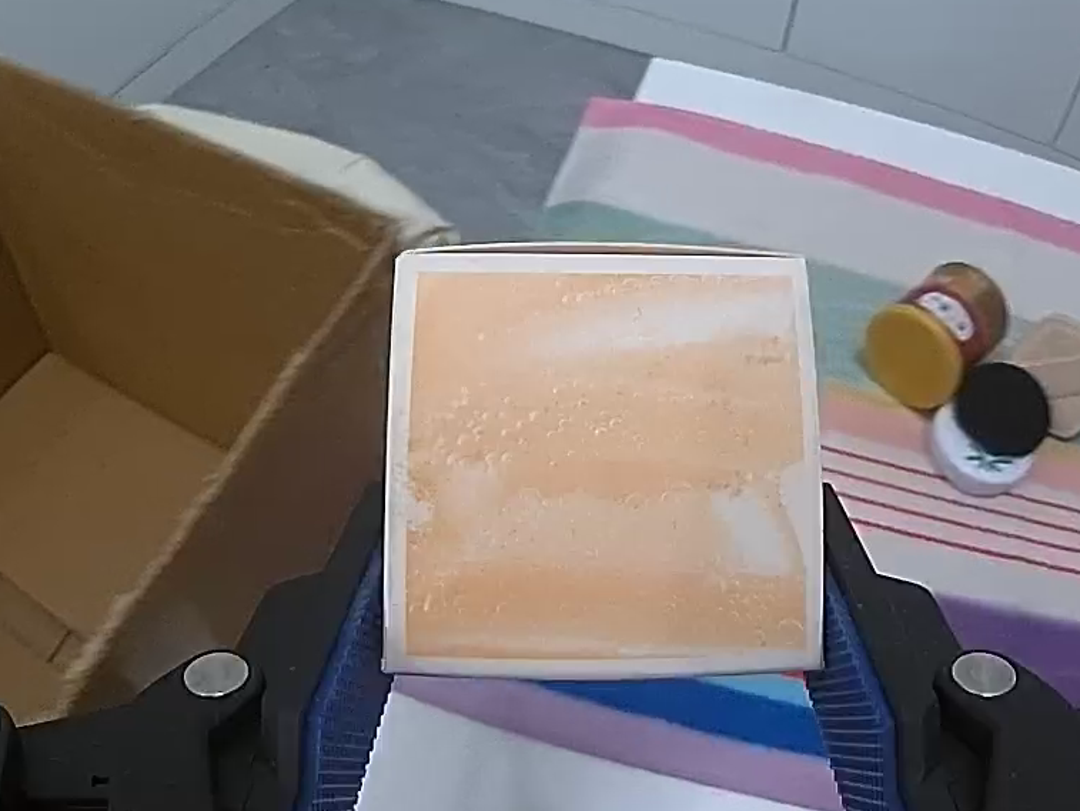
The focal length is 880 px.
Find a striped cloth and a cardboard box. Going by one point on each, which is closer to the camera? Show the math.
Striped cloth: at (1037, 571), depth: about 37.4 cm
Cardboard box: at (601, 443), depth: about 9.9 cm
Depths: 9.9 < 37.4
Closer: cardboard box
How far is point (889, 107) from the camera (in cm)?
135.3
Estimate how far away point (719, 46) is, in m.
1.41
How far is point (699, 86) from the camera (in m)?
0.62
